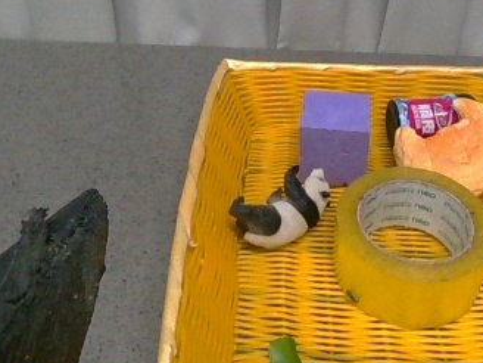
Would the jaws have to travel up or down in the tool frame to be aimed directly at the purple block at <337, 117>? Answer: Shift down.
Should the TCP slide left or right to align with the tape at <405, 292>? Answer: The tape at <405, 292>? right.
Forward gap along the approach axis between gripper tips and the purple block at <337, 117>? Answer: Still 337 mm.
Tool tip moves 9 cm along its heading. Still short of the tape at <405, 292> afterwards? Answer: Yes
